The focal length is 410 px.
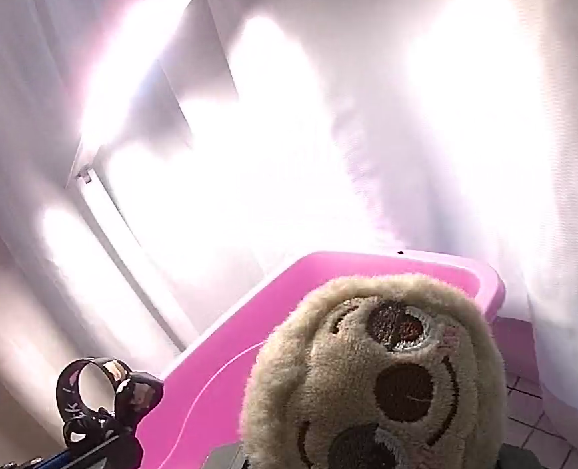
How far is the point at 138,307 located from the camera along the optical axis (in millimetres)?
538

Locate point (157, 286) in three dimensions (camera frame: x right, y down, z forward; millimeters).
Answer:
(-179, 63, 536)

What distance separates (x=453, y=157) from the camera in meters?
0.333

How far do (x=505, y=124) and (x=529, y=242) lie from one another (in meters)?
0.083

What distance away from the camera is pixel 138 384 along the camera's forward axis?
0.585 feet

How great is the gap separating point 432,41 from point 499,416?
28.8 centimetres

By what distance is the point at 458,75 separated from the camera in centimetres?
28.3

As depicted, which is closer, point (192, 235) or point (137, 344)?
point (137, 344)

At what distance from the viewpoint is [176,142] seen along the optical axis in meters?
0.539

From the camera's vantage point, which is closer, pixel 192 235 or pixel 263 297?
pixel 263 297

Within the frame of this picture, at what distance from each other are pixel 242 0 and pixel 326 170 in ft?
0.566

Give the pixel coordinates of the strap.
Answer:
[93,400]

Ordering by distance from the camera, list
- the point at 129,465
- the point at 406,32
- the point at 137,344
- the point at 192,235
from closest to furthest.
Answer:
the point at 129,465 → the point at 406,32 → the point at 137,344 → the point at 192,235

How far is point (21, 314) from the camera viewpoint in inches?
17.78

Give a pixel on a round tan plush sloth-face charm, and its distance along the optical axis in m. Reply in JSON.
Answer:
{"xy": [376, 423], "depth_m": 0.077}

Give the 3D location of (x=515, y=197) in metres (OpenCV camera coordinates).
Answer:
(0.144, -0.029, 0.238)

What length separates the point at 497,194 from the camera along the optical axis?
31.3 cm

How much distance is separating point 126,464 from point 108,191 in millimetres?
400

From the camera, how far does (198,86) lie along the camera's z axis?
427mm
